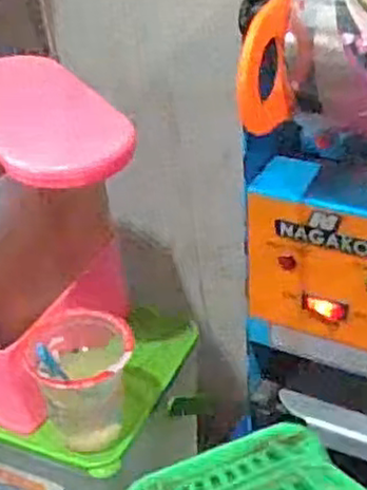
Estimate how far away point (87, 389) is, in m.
0.615
